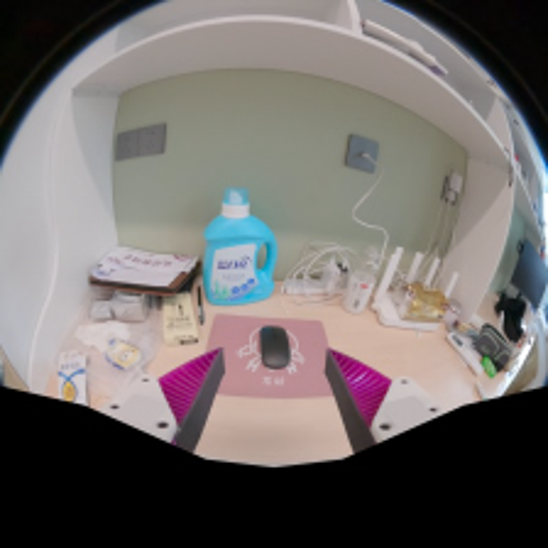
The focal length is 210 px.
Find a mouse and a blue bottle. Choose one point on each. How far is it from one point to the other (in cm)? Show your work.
Mouse: at (275, 341), depth ≈ 42.4 cm
Blue bottle: at (236, 238), depth ≈ 44.2 cm
Offset in the image plane ≈ 22.7 cm
Depth offset = 44.2 − 42.4 = 1.8 cm
Total distance = √(offset in the image plane² + depth offset²) = √(22.7² + 1.8²) = 22.8 cm
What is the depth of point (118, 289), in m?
0.393
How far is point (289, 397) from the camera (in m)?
0.334
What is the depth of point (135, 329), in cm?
38.4
